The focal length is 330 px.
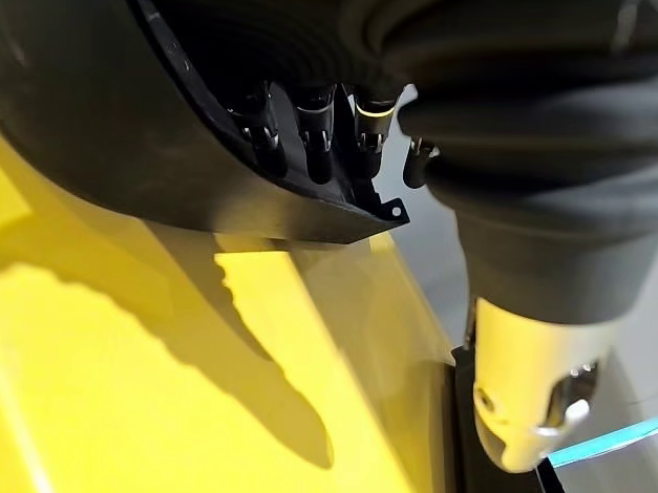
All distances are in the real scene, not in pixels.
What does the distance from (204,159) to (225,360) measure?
7.2cm

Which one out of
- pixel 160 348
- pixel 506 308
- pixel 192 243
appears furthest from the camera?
pixel 192 243

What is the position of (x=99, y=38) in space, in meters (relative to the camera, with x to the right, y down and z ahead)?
(-0.044, -0.040, 0.066)

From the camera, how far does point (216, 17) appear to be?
0.234 feet

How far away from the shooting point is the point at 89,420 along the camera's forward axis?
77mm

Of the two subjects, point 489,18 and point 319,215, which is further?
point 319,215

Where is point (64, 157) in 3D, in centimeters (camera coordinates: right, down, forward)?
(-6.9, -2.3, 8.8)

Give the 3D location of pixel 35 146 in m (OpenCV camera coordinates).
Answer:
(-0.076, -0.026, 0.087)

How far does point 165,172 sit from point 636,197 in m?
0.102

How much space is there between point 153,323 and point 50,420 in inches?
1.40

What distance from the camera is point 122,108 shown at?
0.076 meters

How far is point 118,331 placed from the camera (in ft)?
0.304

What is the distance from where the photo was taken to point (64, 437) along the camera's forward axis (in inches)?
2.82

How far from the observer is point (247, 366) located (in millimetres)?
128

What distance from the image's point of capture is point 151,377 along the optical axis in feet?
0.310

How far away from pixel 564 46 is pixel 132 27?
0.071 metres

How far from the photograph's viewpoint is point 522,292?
0.063 m

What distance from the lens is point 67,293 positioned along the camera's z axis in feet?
0.285

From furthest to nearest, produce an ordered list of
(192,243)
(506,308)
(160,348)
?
1. (192,243)
2. (160,348)
3. (506,308)

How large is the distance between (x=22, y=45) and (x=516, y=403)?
13.4 centimetres

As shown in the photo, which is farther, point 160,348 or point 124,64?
point 160,348

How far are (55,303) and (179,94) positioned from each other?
0.061 metres

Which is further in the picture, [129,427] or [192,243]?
[192,243]
